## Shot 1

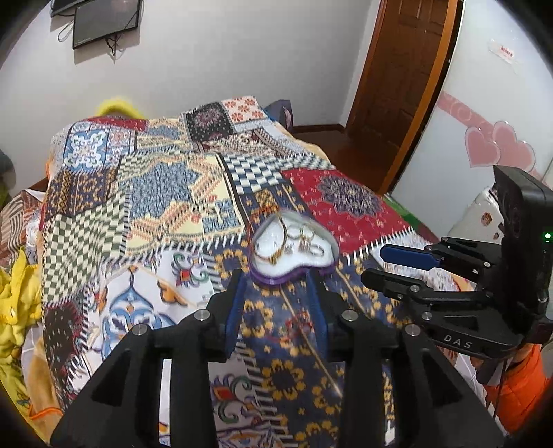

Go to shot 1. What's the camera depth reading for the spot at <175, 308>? 0.185 m
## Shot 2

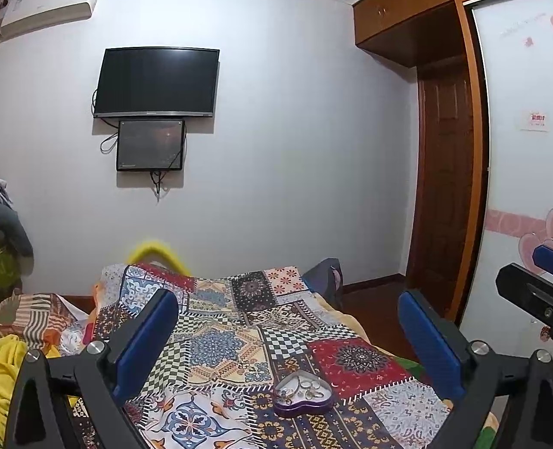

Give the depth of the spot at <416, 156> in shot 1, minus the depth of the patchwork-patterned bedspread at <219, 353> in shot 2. 0.481 m
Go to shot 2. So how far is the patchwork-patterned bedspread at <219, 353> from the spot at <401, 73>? 2.506 m
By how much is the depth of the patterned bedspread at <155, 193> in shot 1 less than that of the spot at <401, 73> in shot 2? 1.638 m
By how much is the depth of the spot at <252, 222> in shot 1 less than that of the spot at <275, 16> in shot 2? 1.172 m
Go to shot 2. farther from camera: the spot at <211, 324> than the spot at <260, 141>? no
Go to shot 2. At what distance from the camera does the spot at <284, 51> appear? 1.540 m
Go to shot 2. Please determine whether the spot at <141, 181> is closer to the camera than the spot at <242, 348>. no
